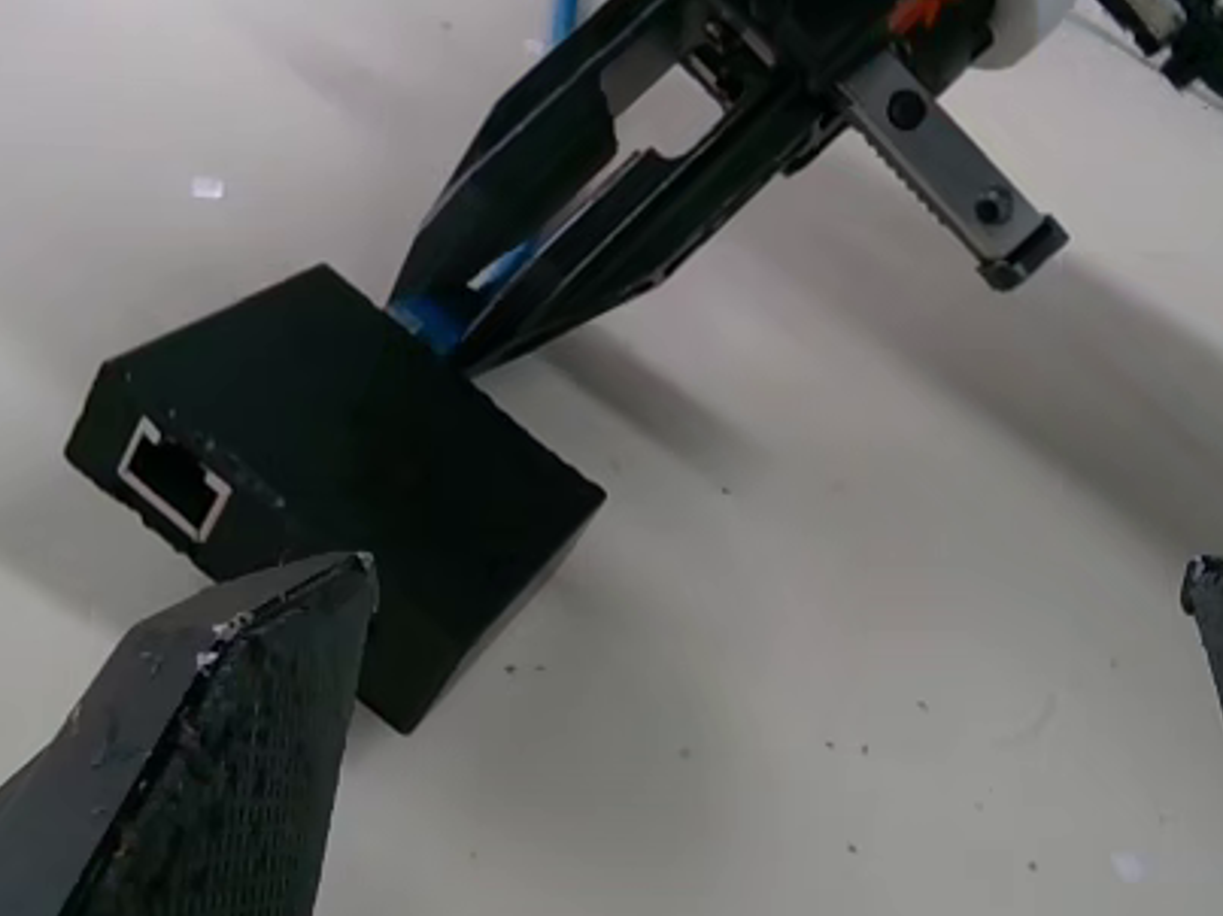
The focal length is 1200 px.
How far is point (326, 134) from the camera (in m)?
0.23
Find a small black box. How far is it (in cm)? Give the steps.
Location: (280, 432)
Opposite edges: (166, 337), (509, 618)
Span in pixels = √((509 − 166)² + (618 − 337)²) = 443 px
True span ≈ 5.9 cm
Depth = focal length × true span ÷ span in pixels = 1200 × 5.9 ÷ 443 = 16.0 cm
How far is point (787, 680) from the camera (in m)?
0.19
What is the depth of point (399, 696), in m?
0.15
